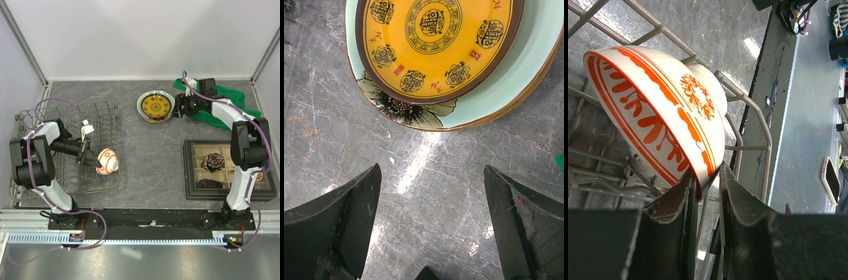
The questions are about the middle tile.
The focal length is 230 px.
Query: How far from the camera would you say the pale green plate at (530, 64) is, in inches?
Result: 6.3 in
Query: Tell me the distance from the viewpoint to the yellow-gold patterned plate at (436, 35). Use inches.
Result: 7.9 in
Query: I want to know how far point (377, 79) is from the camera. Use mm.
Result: 213 mm
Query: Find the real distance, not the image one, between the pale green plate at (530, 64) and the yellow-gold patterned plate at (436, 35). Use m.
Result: 0.085 m
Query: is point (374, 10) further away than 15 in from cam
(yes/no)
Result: no
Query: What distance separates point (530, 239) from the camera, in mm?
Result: 77 mm
